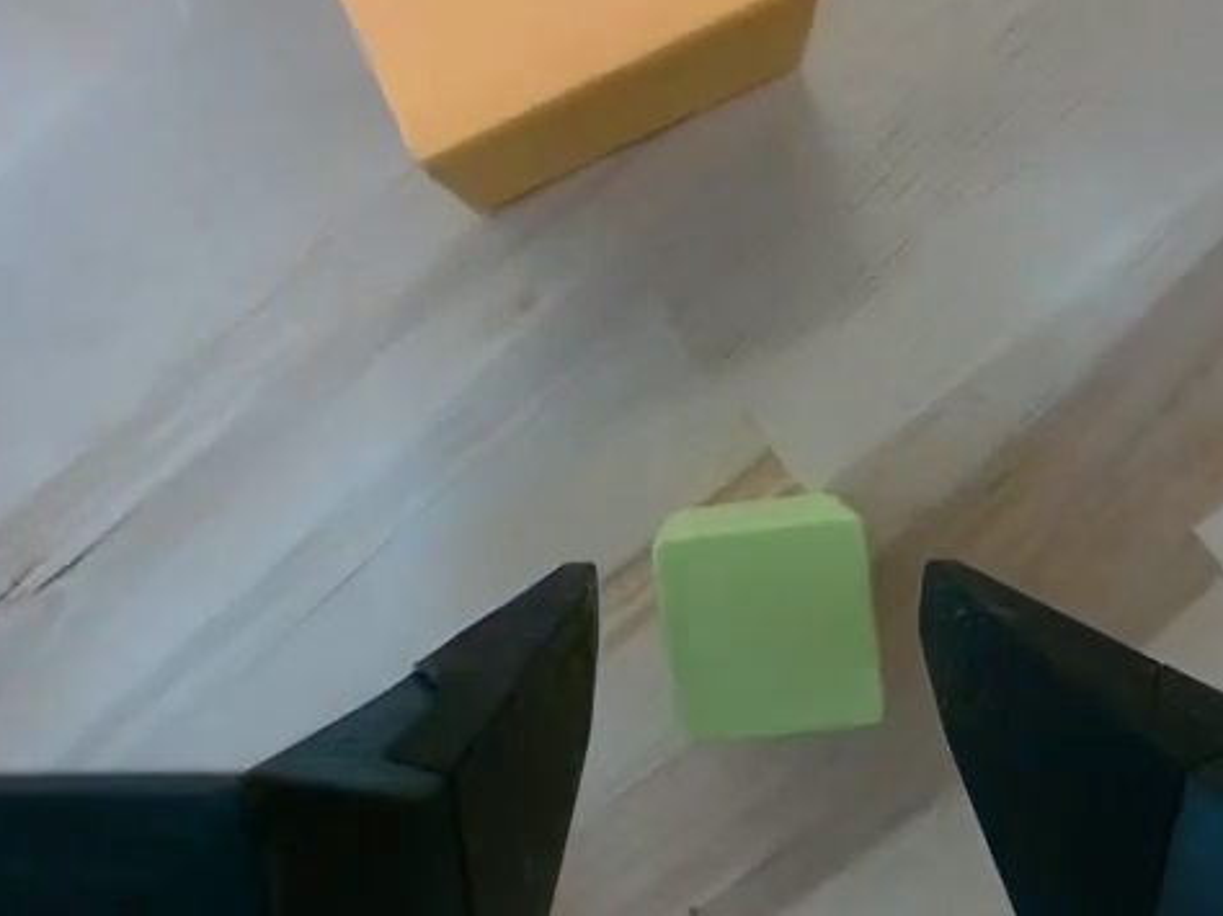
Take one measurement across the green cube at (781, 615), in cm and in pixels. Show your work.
Physical size: about 2.8 cm
Opposite edges: (662, 630), (872, 605)
Apparent size = sqrt((872 - 662)^2 + (630 - 605)^2) = 211 px
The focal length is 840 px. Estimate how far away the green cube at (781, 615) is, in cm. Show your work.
Depth = focal length * physical size / apparent size = 840 * 2.8 / 211 = 11.1 cm
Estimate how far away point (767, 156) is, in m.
0.14
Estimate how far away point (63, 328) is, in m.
0.15
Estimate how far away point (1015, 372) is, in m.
0.14
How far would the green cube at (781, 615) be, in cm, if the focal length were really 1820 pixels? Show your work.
Depth = focal length * physical size / apparent size = 1820 * 2.8 / 211 = 24.2 cm
